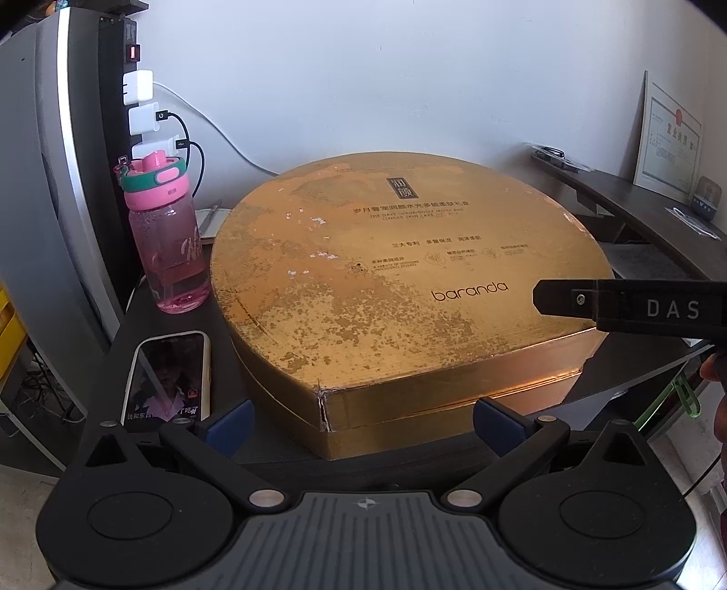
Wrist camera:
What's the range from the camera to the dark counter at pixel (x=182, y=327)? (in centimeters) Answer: About 31.9 centimeters.
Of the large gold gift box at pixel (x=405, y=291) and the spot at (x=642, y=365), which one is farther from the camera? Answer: The spot at (x=642, y=365).
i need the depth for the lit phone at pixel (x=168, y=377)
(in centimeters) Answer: About 25.6 centimeters.
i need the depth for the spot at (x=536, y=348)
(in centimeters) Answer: About 20.5 centimeters.
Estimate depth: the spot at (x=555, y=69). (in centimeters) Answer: About 46.2 centimeters.
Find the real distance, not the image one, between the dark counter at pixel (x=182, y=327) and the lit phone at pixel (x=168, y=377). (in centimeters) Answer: About 7.9 centimeters.
